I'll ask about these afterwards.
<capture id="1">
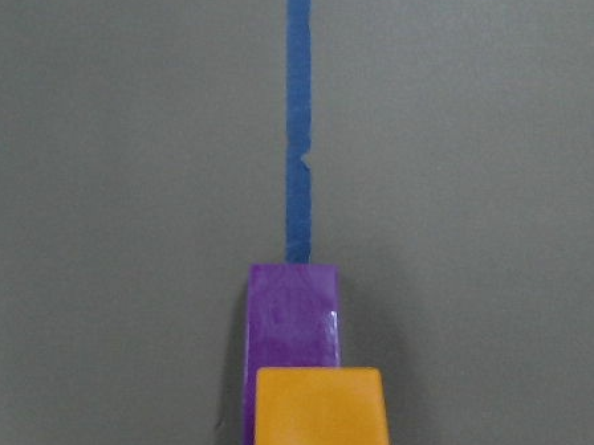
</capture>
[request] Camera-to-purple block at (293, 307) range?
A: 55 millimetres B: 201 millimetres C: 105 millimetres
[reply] B: 201 millimetres
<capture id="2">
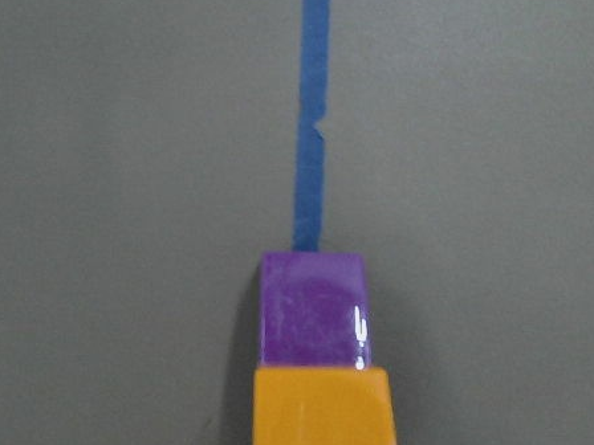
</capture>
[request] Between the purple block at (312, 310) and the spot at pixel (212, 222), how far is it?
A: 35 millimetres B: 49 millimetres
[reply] B: 49 millimetres
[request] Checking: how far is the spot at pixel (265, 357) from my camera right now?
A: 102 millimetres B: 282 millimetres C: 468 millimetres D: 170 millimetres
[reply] D: 170 millimetres
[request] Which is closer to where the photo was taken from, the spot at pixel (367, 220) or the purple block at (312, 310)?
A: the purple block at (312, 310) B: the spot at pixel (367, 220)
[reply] A: the purple block at (312, 310)
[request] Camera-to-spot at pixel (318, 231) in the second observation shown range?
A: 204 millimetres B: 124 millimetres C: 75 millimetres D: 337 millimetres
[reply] A: 204 millimetres
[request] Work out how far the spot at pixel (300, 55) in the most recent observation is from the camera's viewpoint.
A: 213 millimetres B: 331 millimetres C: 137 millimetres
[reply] A: 213 millimetres
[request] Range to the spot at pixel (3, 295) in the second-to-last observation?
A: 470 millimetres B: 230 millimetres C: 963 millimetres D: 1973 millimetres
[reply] B: 230 millimetres
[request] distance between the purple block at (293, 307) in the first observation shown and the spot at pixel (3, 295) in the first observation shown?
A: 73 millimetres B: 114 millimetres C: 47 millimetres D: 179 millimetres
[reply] B: 114 millimetres
